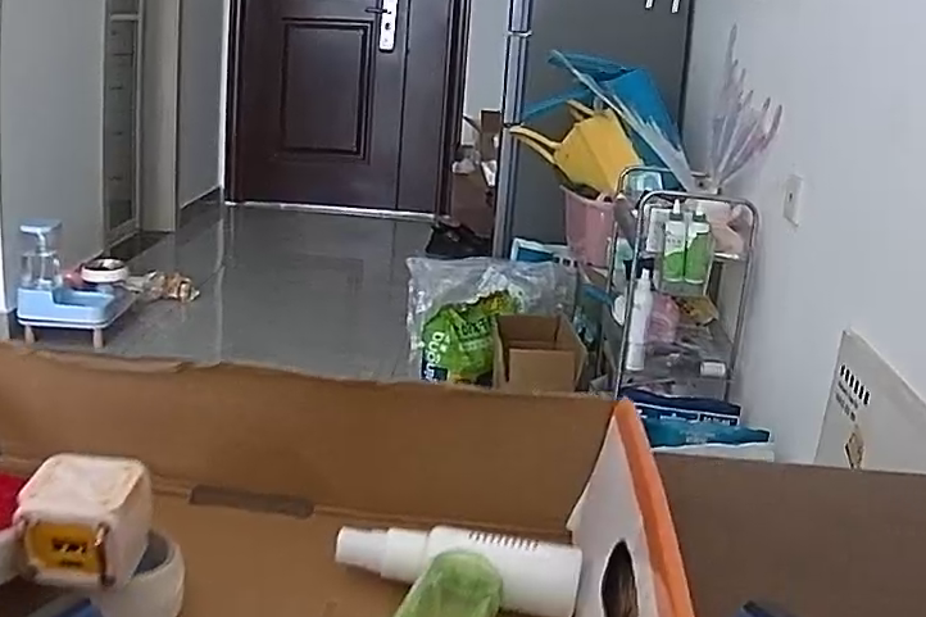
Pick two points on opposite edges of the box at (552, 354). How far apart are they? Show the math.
True size ~ 21.1 cm
Edges: (493, 354), (585, 354)
Size in the image = 585 - 493 = 92 px
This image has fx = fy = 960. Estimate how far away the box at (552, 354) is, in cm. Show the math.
Distance from the camera = focal length * true size / size in the image = 960 * 21.1 / 92 = 220.2 cm
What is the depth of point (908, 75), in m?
1.16
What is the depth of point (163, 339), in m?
2.91
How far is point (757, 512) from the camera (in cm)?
46.1
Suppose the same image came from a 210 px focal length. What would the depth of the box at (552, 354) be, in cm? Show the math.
Distance from the camera = focal length * true size / size in the image = 210 * 21.1 / 92 = 48.2 cm
